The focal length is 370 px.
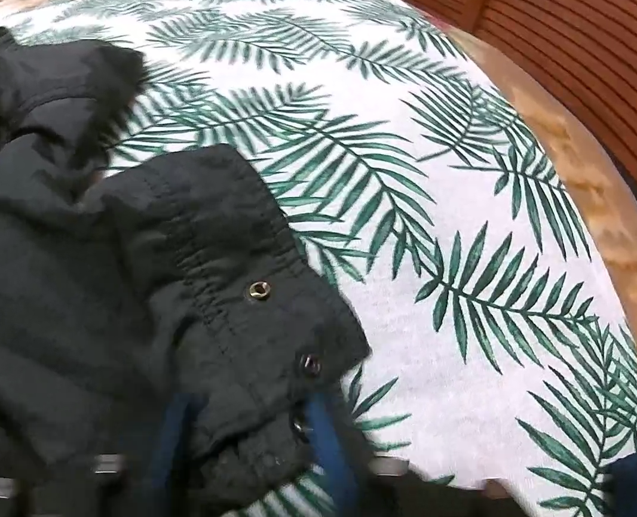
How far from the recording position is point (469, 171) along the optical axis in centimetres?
20.6

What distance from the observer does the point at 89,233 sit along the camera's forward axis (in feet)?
0.390

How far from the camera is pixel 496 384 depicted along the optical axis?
13.3 centimetres

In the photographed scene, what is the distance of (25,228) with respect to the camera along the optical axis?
0.334 feet

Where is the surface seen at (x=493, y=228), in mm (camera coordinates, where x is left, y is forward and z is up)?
(-95, 183, 18)

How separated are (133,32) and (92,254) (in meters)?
0.325

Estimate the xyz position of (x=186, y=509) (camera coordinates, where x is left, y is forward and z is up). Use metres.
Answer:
(0.037, 0.087, -0.076)

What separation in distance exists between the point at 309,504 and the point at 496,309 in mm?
116

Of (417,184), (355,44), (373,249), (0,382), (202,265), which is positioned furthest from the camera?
(355,44)

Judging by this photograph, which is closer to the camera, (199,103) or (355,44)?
(199,103)

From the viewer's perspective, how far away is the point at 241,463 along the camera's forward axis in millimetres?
99

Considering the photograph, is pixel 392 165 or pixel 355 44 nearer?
pixel 392 165

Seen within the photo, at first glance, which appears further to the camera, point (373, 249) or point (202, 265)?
point (373, 249)

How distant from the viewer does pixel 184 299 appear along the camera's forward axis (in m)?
0.128

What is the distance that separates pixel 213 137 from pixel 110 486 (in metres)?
0.185

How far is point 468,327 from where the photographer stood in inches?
5.83

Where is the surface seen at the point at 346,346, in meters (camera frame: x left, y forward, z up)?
(-0.011, 0.132, -0.032)

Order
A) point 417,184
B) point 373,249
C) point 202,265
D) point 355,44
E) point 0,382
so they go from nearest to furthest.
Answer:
point 0,382 → point 202,265 → point 373,249 → point 417,184 → point 355,44

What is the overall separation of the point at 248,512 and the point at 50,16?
711 millimetres

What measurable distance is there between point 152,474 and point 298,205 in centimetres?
13.5

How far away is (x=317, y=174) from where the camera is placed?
0.190 metres

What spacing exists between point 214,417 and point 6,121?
207 millimetres

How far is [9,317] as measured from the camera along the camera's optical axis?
0.087 metres
